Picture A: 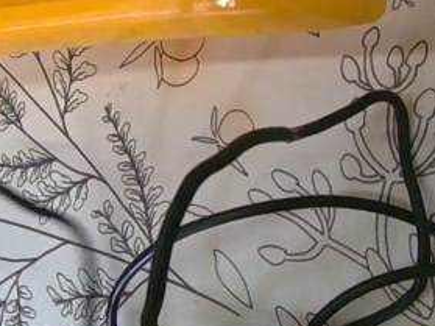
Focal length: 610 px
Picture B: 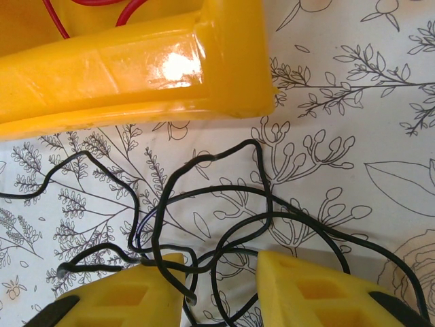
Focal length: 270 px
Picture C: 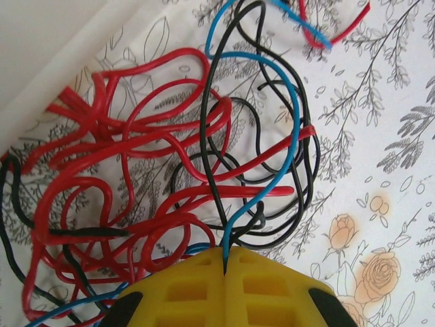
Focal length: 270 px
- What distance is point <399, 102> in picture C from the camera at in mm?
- ~144 mm
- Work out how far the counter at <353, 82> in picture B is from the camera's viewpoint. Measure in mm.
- ~87 mm
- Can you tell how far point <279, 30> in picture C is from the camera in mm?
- ~123 mm
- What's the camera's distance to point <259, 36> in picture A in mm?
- ~105 mm
